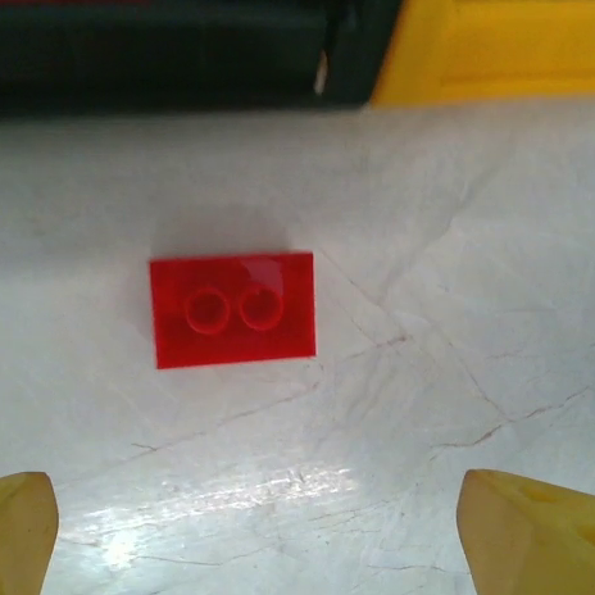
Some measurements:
Projected onto the approach axis, the distance from the fingertips to the red lego seen at (235, 308) comes to 7cm.
